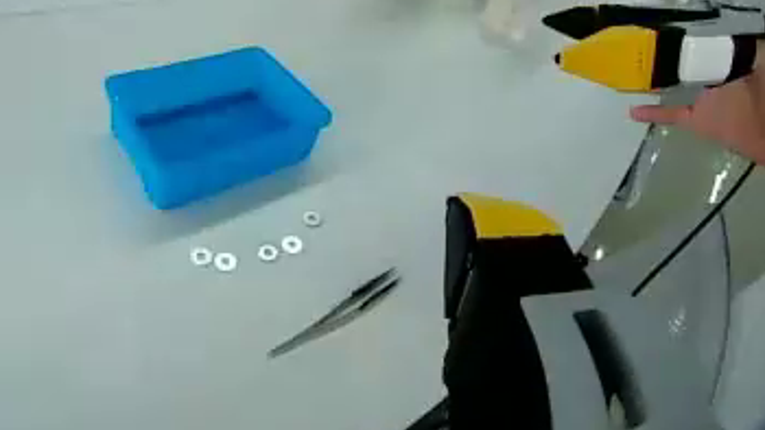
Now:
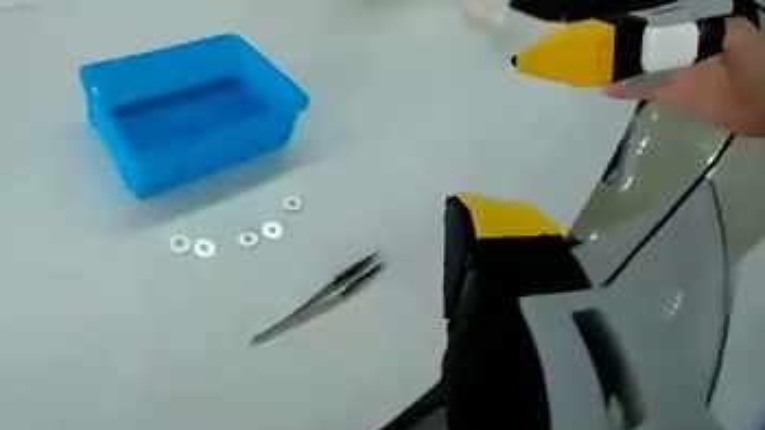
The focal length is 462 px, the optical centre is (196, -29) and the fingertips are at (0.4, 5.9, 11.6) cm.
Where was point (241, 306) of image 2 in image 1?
[259, 320]
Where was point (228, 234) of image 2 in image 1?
[248, 248]
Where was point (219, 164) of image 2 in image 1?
[241, 178]
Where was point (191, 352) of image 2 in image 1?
[211, 364]
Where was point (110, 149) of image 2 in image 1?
[132, 160]
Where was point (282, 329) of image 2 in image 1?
[300, 341]
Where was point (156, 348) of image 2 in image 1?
[177, 359]
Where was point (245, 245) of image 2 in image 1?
[265, 259]
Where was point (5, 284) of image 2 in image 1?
[27, 294]
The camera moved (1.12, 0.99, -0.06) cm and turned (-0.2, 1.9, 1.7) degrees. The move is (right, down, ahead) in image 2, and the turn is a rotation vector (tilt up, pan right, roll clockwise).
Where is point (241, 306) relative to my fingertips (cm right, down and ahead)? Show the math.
Match in image 1: (259, 320)
Lens distortion: too large to triangulate
Estimated depth ≈ 24.9 cm
Right of the camera ≈ 3.0 cm
Down from the camera ≈ 22.5 cm
From the fingertips = (right, down, depth) − fingertips = (3.0, 22.5, 24.9) − (0.4, 5.9, 11.6) = (2.6, 16.6, 13.3) cm
Would the fingertips close on that exact spot? no
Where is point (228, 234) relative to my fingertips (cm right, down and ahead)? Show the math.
Match in image 1: (248, 248)
Lens distortion: too large to triangulate
Estimated depth ≈ 30.6 cm
Right of the camera ≈ 2.4 cm
Down from the camera ≈ 19.7 cm
From the fingertips = (right, down, depth) − fingertips = (2.4, 19.7, 30.6) − (0.4, 5.9, 11.6) = (2.0, 13.8, 19.0) cm
Would the fingertips close on that exact spot? no
